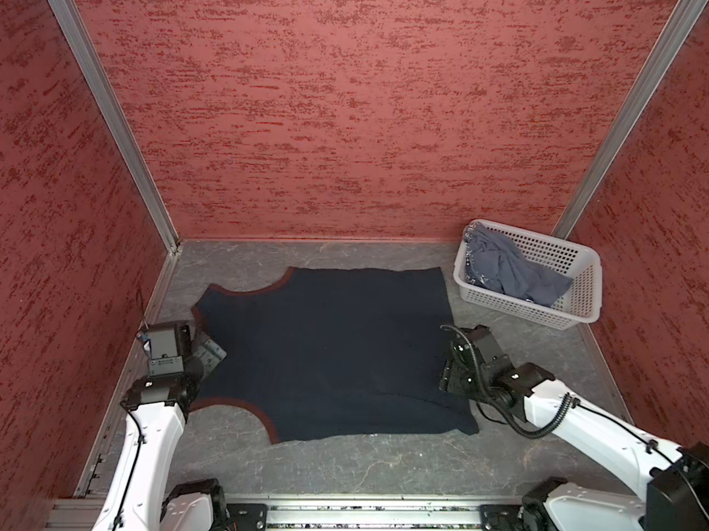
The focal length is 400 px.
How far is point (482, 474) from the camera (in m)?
0.82
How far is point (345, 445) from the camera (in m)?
0.85
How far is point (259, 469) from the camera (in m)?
0.82
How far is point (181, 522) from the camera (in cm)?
55.8
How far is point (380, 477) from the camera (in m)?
0.81
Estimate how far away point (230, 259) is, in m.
1.20
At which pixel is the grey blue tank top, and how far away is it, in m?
(492, 261), 1.037 m
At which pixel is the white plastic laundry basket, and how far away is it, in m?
(530, 275), 1.093 m
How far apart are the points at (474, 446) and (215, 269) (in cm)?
82.3
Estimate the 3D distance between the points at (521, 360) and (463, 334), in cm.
40.7
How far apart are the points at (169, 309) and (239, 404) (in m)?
0.35
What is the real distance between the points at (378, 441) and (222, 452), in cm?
32.9
